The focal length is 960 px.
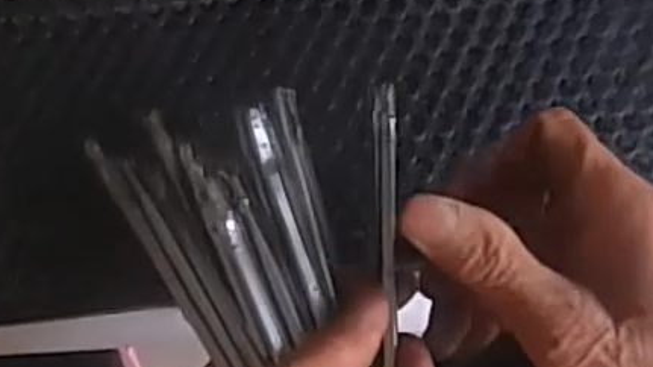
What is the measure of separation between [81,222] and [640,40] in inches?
11.87

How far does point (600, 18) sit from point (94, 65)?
268 mm

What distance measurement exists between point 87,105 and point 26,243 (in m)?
0.061

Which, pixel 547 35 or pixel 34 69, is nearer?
pixel 34 69

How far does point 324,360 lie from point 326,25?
0.509ft

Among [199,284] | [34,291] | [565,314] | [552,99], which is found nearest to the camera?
[565,314]

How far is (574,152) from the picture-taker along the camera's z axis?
1.037ft

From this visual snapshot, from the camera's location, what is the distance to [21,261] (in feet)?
1.237

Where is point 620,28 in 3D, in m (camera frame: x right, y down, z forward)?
(0.151, -0.080, 0.509)

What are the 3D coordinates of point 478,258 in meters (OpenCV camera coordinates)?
(0.047, 0.023, 0.301)

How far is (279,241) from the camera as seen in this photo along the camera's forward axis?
12.97 inches

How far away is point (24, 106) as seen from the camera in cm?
38.4

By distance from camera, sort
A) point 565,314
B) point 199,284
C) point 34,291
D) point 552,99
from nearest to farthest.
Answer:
1. point 565,314
2. point 199,284
3. point 34,291
4. point 552,99

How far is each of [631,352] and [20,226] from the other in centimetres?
23.2

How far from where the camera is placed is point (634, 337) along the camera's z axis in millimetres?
288

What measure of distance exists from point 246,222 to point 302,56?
0.317 ft

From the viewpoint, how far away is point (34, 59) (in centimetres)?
38.8

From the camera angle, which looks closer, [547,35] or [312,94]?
[312,94]

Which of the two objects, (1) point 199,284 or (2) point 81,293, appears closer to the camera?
(1) point 199,284

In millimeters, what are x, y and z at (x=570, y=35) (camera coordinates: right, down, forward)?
(127, -77, 513)

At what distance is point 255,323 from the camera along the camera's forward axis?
1.051 feet

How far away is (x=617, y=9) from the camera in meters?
0.510

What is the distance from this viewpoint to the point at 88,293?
0.382m
